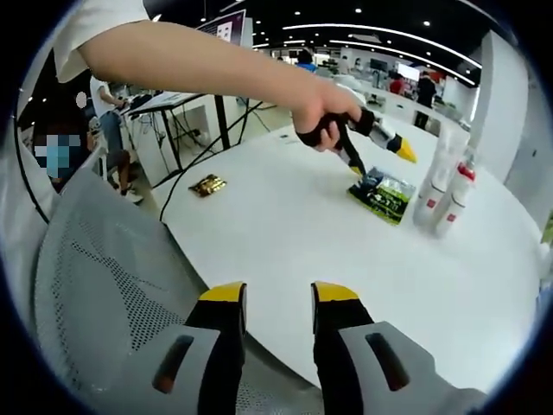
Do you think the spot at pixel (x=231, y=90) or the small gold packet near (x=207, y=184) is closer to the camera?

spot at pixel (x=231, y=90)

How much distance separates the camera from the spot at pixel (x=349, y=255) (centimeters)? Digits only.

23.1

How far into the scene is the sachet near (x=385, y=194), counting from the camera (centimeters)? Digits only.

31.7

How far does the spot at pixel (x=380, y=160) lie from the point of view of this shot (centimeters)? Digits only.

42.7

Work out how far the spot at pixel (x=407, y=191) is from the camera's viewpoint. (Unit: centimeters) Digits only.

33.0

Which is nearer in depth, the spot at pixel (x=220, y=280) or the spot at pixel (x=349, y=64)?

spot at pixel (x=220, y=280)

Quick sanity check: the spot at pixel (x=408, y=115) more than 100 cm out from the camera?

yes

